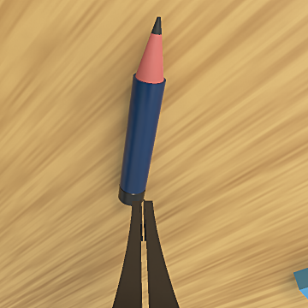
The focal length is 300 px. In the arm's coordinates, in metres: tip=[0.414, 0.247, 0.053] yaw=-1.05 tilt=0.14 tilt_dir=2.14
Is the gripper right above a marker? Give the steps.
Marker: pixel (143, 119)
Going straight down, the gripper lands at: (154, 137)
Error right in the image ≈ -0.006 m
Error up in the image ≈ 0.015 m
Image right, in the arm's axes = (cos(yaw), sin(yaw)) = (cos(-1.05), sin(-1.05)) = (0.498, -0.867)
Image up, in the arm's axes = (-sin(yaw), cos(yaw)) = (0.867, 0.498)
Move = error right · image right + error up · image up = -0.006 · (0.498, -0.867) + 0.015 · (0.867, 0.498) = (0.010, 0.013) m
Goal = tip + move = (0.414, 0.247) + (0.010, 0.013) = (0.424, 0.260) m
Length of the move = √(0.010² + 0.013²) = 0.016 m
Lined up (within 0.02 m)? 0.016 < 0.02, so yes
